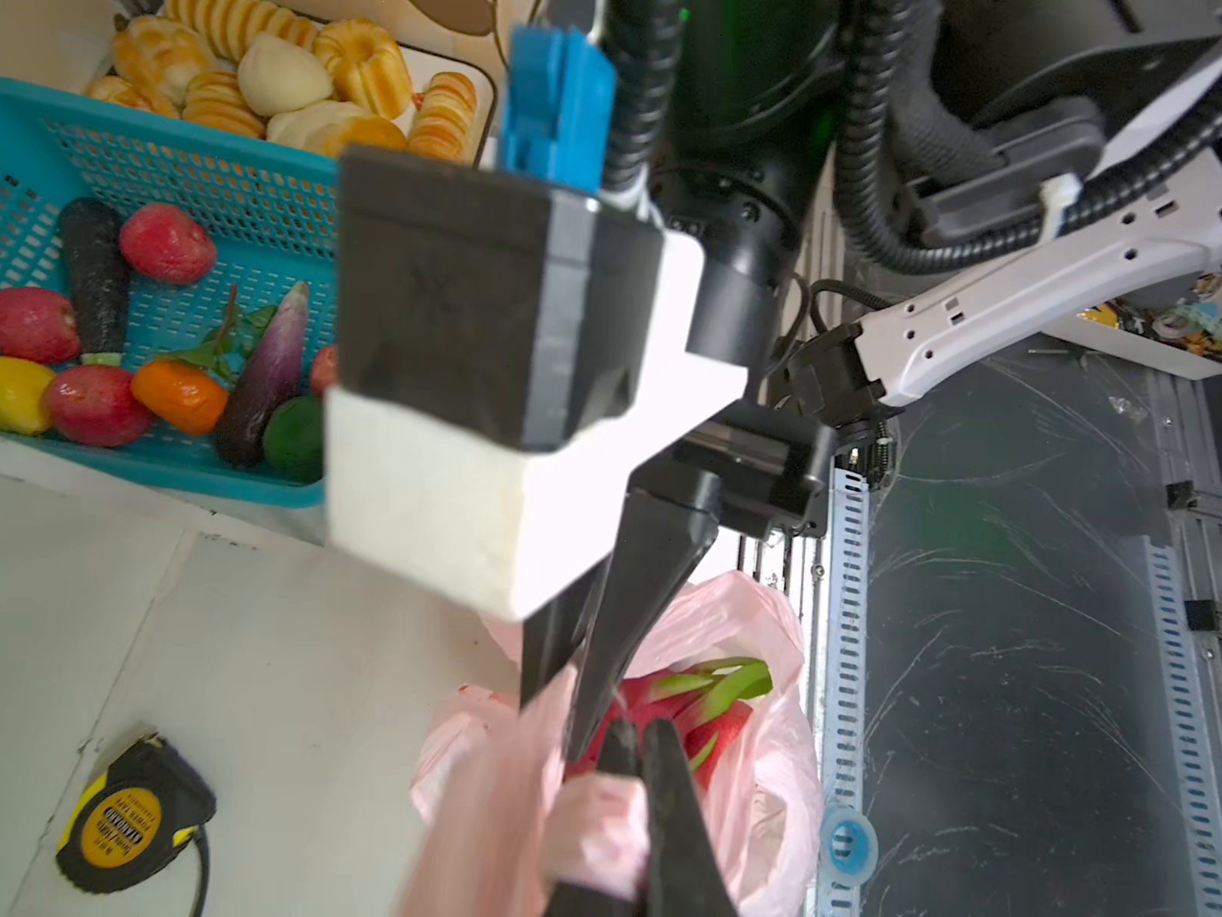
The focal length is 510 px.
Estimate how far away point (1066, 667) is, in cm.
51.3
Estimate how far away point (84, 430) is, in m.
0.39
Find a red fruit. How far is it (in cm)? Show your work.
Location: (167, 246)
Opposite edges: (143, 274), (191, 219)
Apparent span = sqrt((191 - 143)^2 + (274 - 219)^2) = 73 px
True span ≈ 5.8 cm
Distance from the camera = focal length * true span / apparent span = 510 * 5.8 / 73 = 40.5 cm
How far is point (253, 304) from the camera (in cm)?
47.3
